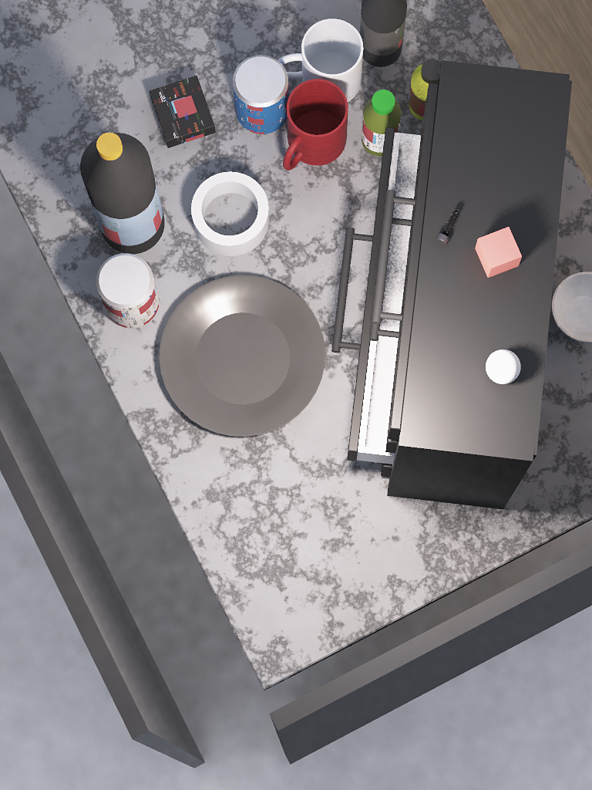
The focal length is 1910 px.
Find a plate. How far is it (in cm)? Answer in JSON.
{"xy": [242, 356], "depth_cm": 256.0}
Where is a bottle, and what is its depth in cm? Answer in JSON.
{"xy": [379, 119], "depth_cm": 251.1}
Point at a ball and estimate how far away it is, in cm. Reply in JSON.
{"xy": [502, 366], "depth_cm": 216.4}
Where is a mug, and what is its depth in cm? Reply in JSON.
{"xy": [315, 123], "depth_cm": 263.1}
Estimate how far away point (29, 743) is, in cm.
317.8
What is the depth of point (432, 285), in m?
2.226
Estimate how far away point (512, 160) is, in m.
2.259
